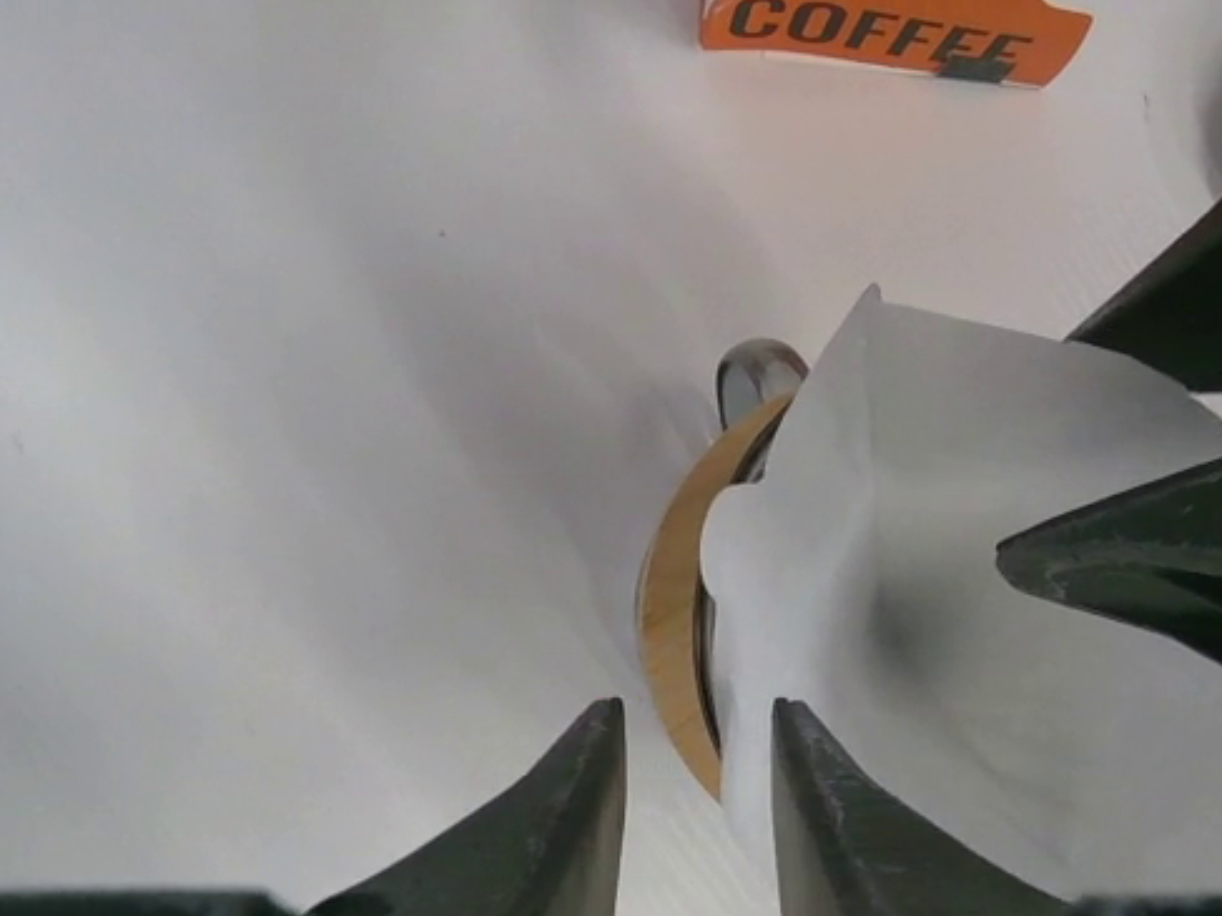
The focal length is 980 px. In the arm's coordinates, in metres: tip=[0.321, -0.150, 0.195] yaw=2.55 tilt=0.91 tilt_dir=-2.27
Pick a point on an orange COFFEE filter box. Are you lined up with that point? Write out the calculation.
Orange COFFEE filter box: at (969, 36)
Going straight down, the gripper lands at: (635, 668)
Error right in the image ≈ 0.109 m
Error up in the image ≈ 0.204 m
Image right, in the arm's axes = (cos(yaw), sin(yaw)) = (cos(2.55), sin(2.55)) = (-0.830, 0.558)
Image up, in the arm's axes = (-sin(yaw), cos(yaw)) = (-0.558, -0.830)
Move = error right * image right + error up * image up = 0.109 * (-0.830, 0.558) + 0.204 * (-0.558, -0.830) = (-0.204, -0.108) m
Goal = tip + move = (0.321, -0.150) + (-0.204, -0.108) = (0.117, -0.258) m
Distance to move = sqrt((-0.204)^2 + (-0.108)^2) = 0.231 m
Lined up (within 0.02 m)? 0.231 >= 0.02, so no
